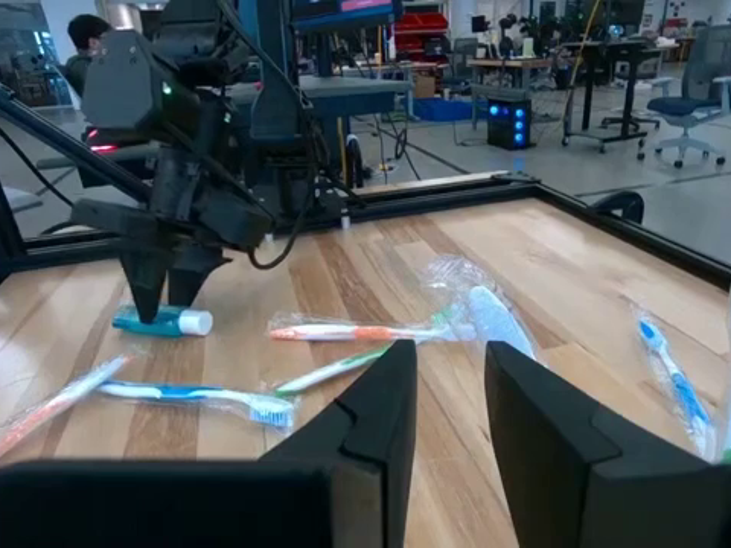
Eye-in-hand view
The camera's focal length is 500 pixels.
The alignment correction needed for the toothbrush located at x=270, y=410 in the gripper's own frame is 10 cm left and 15 cm down.
